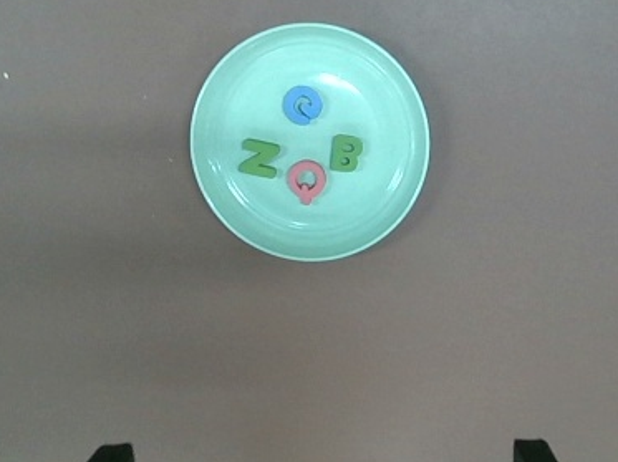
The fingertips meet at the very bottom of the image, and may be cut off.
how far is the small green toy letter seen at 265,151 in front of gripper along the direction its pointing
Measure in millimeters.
395 mm.
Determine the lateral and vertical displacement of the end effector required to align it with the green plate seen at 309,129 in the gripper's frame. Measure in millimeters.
35 mm to the left / 91 mm up.
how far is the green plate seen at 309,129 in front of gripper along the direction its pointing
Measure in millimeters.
398 mm.
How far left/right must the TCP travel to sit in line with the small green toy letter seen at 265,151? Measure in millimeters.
71 mm to the left.
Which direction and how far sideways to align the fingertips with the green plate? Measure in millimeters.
35 mm to the left.
